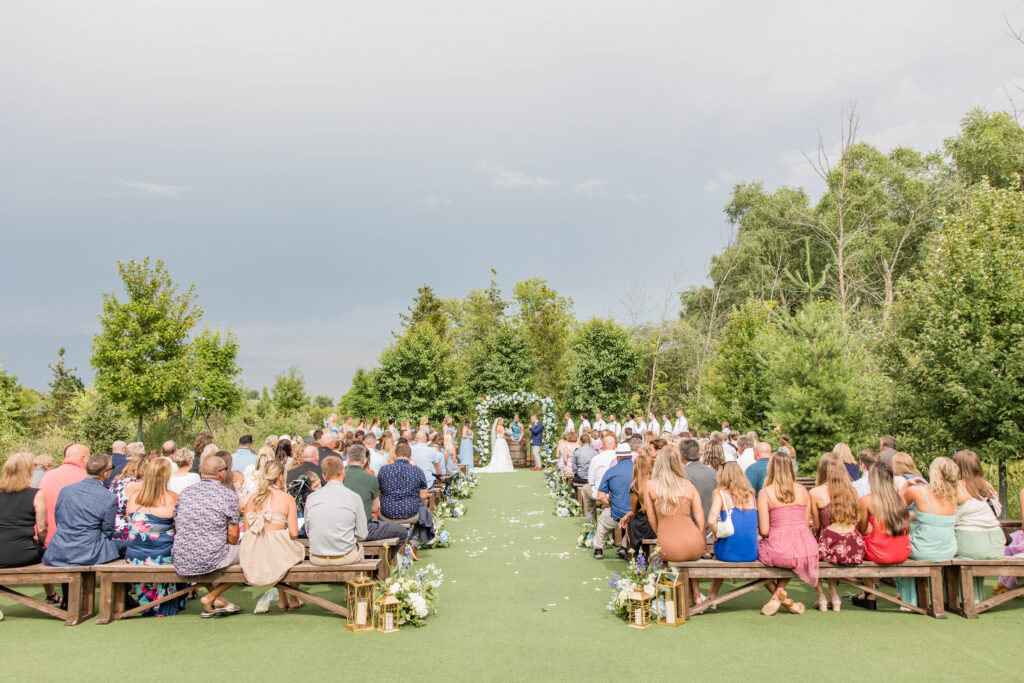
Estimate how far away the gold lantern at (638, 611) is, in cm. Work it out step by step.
Edge pixels: (639, 590), (640, 628)
Physical span ≈ 34.3 cm
Span in pixels = sqrt((640 - 639)^2 + (628 - 590)^2) = 38 px
Focal length ≈ 640 px
Distance = focal length * physical span / span in pixels = 640 * 34.3 / 38 = 577.7 cm
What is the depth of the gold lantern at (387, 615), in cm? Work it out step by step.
Edge pixels: (388, 592), (388, 632)
Physical span ≈ 35.8 cm
Span in pixels = 632 - 592 = 40 px
Distance = focal length * physical span / span in pixels = 640 * 35.8 / 40 = 572.8 cm
